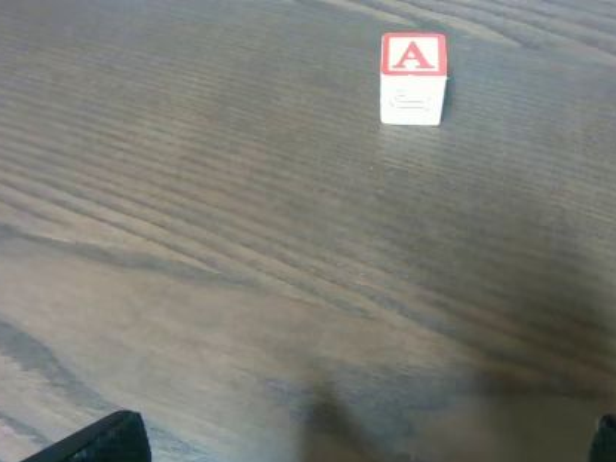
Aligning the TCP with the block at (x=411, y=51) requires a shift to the right.
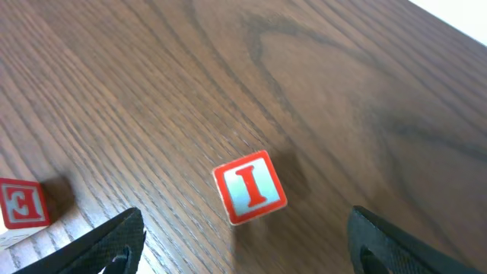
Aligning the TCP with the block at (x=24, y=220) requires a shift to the left.
